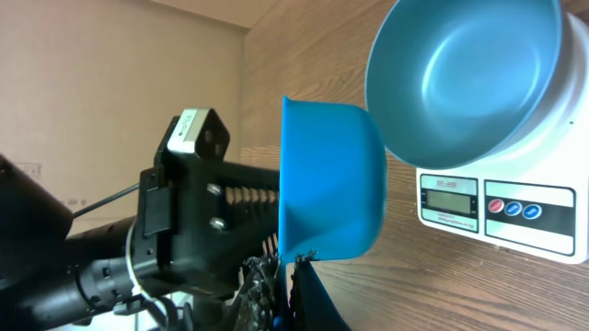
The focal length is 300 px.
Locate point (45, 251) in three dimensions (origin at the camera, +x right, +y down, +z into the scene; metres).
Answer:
(-0.137, 0.049, 0.164)

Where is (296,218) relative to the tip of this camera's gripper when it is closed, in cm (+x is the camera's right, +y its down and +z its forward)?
(0.2, -1.6, 0.7)

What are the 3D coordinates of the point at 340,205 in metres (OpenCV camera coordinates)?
(0.017, 0.015, 0.105)

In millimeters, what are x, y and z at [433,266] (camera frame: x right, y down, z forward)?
(168, 122, 354)

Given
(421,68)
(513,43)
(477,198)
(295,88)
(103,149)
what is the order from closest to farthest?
(513,43), (477,198), (421,68), (295,88), (103,149)

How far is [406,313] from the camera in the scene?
1.266 feet

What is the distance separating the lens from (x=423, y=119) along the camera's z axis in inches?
12.30

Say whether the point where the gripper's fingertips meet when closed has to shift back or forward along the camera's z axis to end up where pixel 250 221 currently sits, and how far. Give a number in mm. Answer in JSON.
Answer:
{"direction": "forward", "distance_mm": 68}

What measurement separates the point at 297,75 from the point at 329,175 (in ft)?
1.901

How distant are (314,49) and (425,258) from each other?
17.07 inches

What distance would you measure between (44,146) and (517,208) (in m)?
0.928

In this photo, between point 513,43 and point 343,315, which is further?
point 343,315

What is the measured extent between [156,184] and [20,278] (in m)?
0.087

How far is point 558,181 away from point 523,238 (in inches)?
2.28

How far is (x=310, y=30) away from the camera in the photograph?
60.8cm

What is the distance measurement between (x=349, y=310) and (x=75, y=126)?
769 millimetres

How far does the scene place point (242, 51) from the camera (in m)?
0.948

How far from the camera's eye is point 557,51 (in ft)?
0.558

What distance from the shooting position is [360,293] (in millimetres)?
461

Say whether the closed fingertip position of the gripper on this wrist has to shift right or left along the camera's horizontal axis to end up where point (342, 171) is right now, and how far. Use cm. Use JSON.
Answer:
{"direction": "right", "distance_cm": 1.8}

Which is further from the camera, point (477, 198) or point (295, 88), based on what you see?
point (295, 88)

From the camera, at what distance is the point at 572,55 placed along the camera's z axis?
21.3 cm

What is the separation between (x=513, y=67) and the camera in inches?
9.84

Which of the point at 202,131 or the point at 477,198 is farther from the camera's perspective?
the point at 477,198

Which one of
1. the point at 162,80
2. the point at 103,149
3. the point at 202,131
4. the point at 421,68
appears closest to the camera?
the point at 202,131

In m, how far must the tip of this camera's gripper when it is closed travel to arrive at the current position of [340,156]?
0.043

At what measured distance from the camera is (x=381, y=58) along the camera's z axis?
309 millimetres
